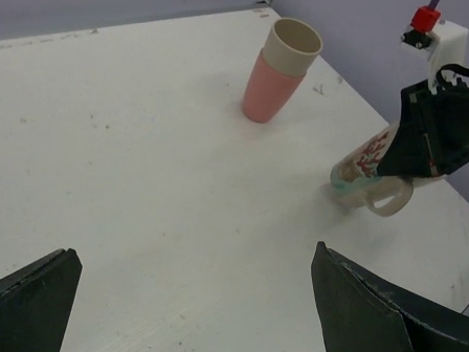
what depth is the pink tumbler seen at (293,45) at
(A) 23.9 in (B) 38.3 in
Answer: (A)
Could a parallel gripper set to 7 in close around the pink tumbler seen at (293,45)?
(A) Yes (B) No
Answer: (A)
